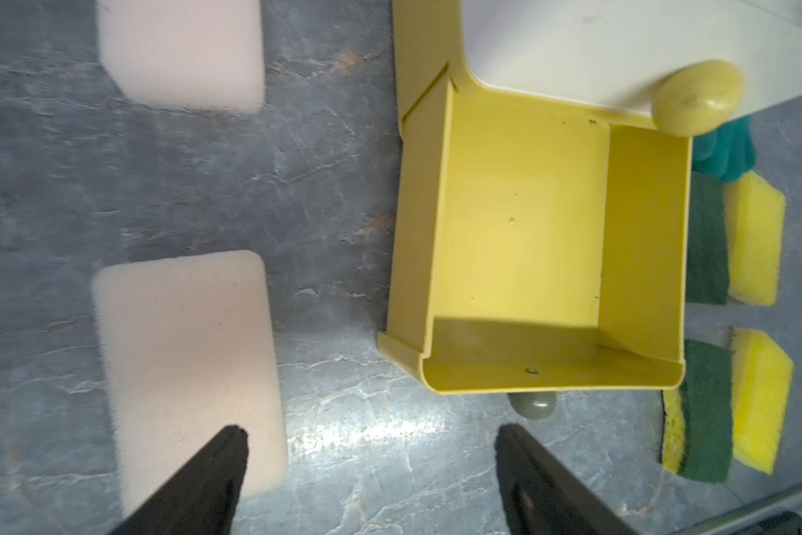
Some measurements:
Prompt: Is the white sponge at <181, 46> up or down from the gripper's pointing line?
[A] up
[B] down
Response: [A]

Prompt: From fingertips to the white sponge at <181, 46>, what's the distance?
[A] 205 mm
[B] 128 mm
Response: [A]

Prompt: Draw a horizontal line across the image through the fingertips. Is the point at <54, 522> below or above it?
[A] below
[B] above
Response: [A]

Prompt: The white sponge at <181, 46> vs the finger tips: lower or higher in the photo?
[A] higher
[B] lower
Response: [A]

